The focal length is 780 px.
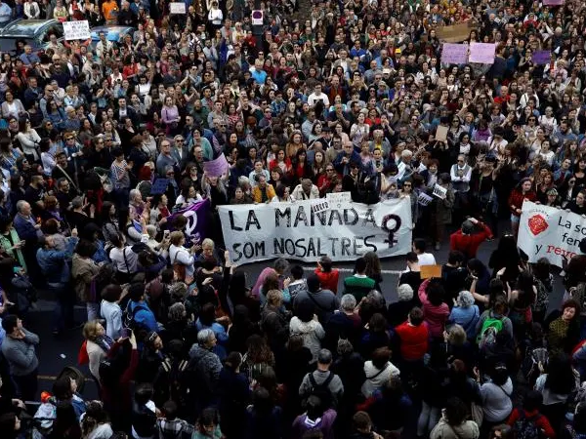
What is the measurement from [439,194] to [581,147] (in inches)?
120

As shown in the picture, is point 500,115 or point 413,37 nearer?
point 500,115

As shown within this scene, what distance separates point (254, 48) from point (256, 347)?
13.6m

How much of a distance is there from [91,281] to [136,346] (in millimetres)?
1943

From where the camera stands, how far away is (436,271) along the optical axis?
30.2 ft

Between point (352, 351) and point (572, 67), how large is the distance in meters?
12.8

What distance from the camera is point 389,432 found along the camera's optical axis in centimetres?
733

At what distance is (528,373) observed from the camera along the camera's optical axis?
8354mm

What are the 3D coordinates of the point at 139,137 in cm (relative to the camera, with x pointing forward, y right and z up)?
(1312, -258, 138)

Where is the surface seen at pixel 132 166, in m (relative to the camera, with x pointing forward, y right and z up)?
(12.79, -2.62, 0.87)

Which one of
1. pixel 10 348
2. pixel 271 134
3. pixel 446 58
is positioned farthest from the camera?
pixel 446 58

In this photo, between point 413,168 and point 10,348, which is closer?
point 10,348

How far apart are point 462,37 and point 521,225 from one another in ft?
30.0

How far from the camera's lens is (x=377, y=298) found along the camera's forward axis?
831cm

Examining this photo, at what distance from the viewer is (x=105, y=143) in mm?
12994

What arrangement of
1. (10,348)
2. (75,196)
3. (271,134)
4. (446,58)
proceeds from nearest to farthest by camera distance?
(10,348)
(75,196)
(271,134)
(446,58)

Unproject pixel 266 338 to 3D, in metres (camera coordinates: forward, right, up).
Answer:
(8.03, -0.28, -1.23)

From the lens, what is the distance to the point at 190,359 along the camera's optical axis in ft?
25.2

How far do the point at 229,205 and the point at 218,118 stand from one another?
325 cm

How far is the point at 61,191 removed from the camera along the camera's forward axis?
37.0 ft

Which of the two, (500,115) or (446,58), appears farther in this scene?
(446,58)

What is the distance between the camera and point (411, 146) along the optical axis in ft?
44.1

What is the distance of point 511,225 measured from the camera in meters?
13.4
